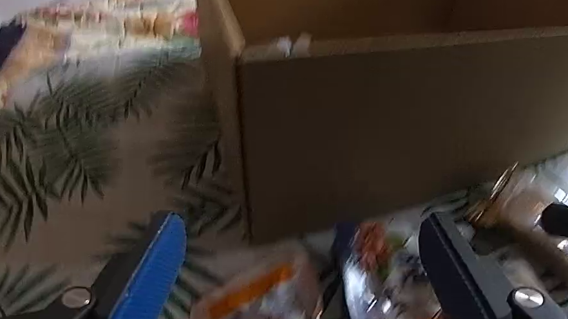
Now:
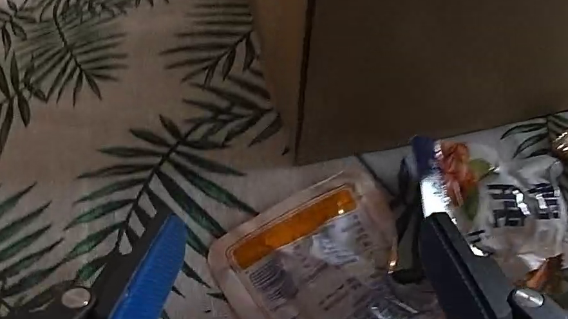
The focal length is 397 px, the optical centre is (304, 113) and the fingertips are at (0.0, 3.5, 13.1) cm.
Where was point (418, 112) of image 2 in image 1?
[349, 198]
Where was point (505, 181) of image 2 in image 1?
[411, 252]
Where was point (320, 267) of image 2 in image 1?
out of view
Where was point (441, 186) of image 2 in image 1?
[357, 259]
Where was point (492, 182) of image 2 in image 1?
[402, 252]
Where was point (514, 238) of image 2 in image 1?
[421, 294]
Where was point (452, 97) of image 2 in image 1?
[380, 183]
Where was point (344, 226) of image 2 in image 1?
[284, 291]
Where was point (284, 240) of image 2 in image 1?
[242, 301]
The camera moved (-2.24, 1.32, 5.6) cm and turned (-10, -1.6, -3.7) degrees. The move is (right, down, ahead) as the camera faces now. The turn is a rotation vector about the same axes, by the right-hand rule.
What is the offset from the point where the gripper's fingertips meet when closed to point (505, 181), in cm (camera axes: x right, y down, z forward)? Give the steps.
Match in image 1: (411, 252)
Lens distortion: too large to triangulate
Depth by eye ≈ 14.3 cm
Right of the camera ≈ 8.1 cm
Down from the camera ≈ 2.7 cm
From the fingertips = (right, down, depth) - fingertips = (8.1, 2.7, 14.3) - (0.0, 3.5, 13.1) = (8.1, -0.8, 1.2) cm
Would closing now pinch that exact spot? no
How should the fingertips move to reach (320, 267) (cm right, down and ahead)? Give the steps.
Match in image 1: out of view, so can't triangulate
Depth by eye ≈ 12.0 cm
Right of the camera ≈ 0.5 cm
Down from the camera ≈ 4.9 cm
From the fingertips = (right, down, depth) - fingertips = (0.5, 4.9, 12.0) - (0.0, 3.5, 13.1) = (0.5, 1.4, -1.1) cm
Would closing now pinch that exact spot? maybe
